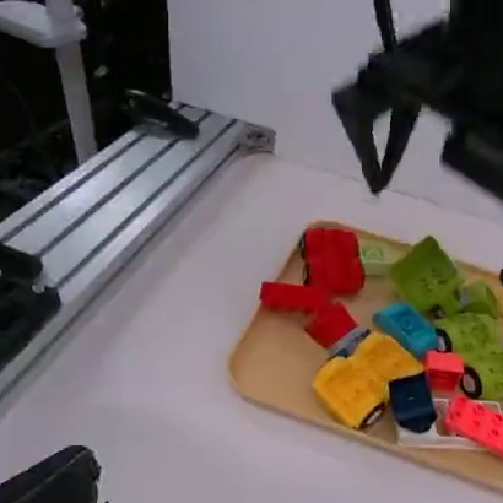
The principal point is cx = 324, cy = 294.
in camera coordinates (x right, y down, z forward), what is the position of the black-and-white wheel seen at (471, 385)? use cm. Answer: (13.3, 8.3, 43.3)
